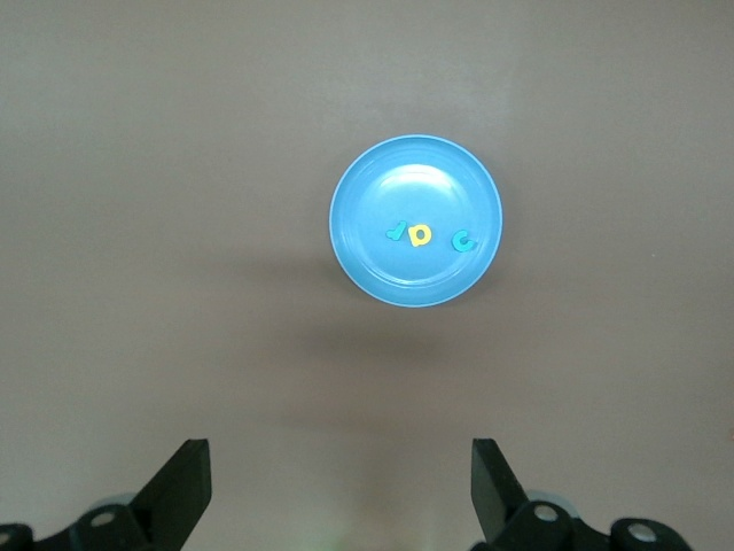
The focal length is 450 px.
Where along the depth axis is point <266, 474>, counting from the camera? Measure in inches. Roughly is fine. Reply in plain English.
It's 25 inches away.
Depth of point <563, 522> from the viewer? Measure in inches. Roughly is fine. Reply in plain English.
Approximately 4 inches.
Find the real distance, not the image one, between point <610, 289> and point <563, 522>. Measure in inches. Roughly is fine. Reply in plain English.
20 inches
